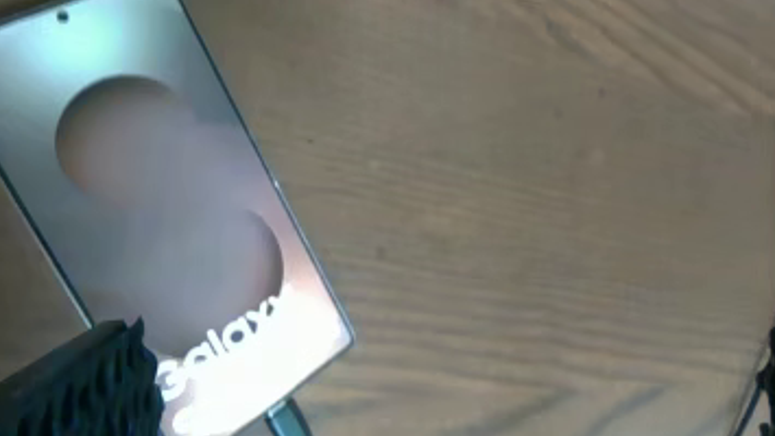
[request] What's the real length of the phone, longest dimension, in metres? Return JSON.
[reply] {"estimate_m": 0.159}
